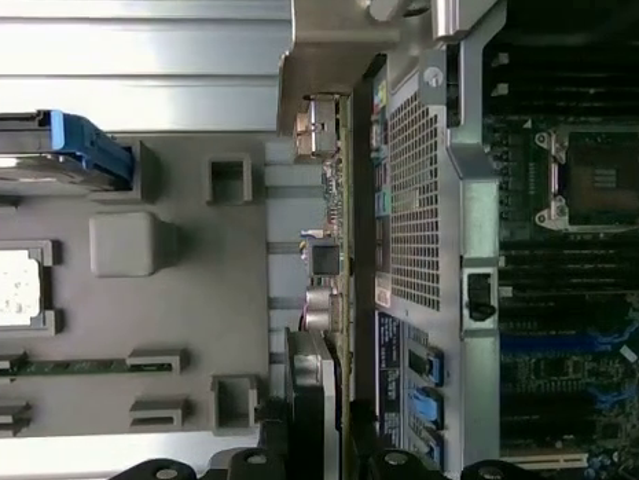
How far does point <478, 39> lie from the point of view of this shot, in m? About 0.246 meters.
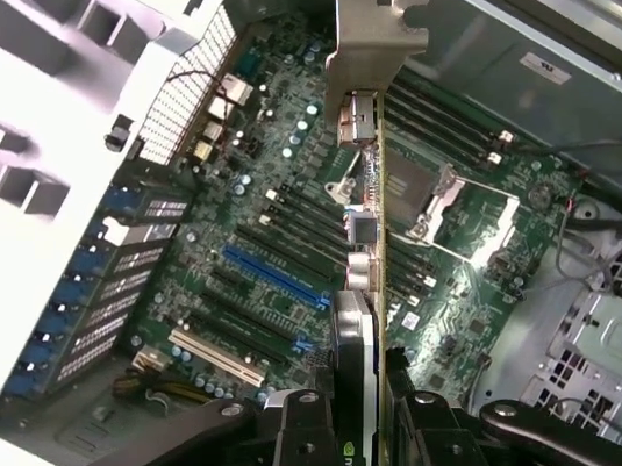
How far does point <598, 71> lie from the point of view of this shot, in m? About 0.235 meters.
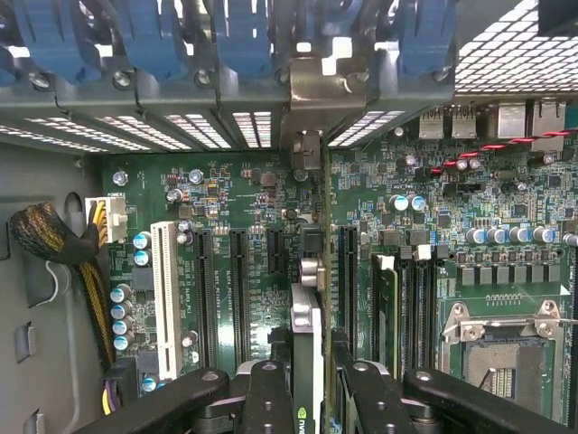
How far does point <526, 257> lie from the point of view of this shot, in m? About 0.209 meters.
